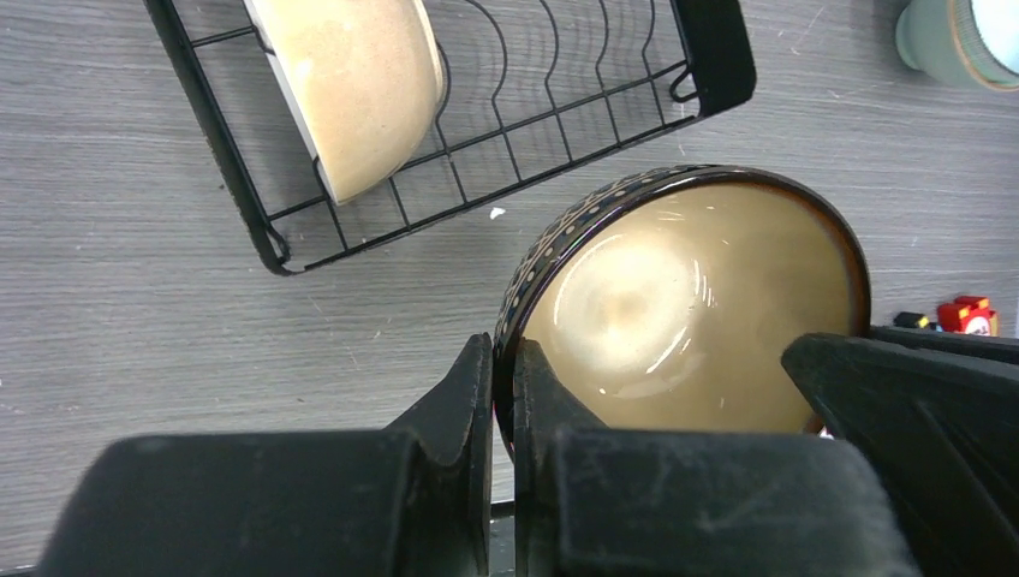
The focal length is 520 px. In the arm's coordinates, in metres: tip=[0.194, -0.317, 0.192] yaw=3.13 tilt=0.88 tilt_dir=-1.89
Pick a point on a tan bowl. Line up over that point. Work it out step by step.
Tan bowl: at (698, 265)
Spot straight below the gripper: (405, 308)
Error right in the picture ≈ 0.072 m
Error up in the picture ≈ 0.025 m
Picture right, in the arm's axes = (cos(yaw), sin(yaw)) = (cos(3.13), sin(3.13)) = (-1.000, 0.012)
Picture up, in the arm's axes = (-sin(yaw), cos(yaw)) = (-0.012, -1.000)
Move = error right × picture right + error up × picture up = 0.072 × (-1.000, 0.012) + 0.025 × (-0.012, -1.000) = (-0.072, -0.024) m
Target = tip + move = (0.194, -0.317) + (-0.072, -0.024) = (0.122, -0.341) m
Distance to move = √((-0.072)² + (-0.024)²) = 0.076 m
Already lined up (within 0.02 m)? 0.076 ≥ 0.02, so no
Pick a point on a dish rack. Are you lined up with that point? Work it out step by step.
Dish rack: at (582, 77)
Spot straight below the gripper: (405, 308)
Error right in the picture ≈ 0.109 m
Error up in the picture ≈ 0.143 m
Picture right, in the arm's axes = (cos(yaw), sin(yaw)) = (cos(3.13), sin(3.13)) = (-1.000, 0.012)
Picture up, in the arm's axes = (-sin(yaw), cos(yaw)) = (-0.012, -1.000)
Move = error right × picture right + error up × picture up = 0.109 × (-1.000, 0.012) + 0.143 × (-0.012, -1.000) = (-0.111, -0.142) m
Target = tip + move = (0.194, -0.317) + (-0.111, -0.142) = (0.083, -0.459) m
Distance to move = √((-0.111)² + (-0.142)²) = 0.180 m
Lined up (within 0.02 m)? 0.180 ≥ 0.02, so no
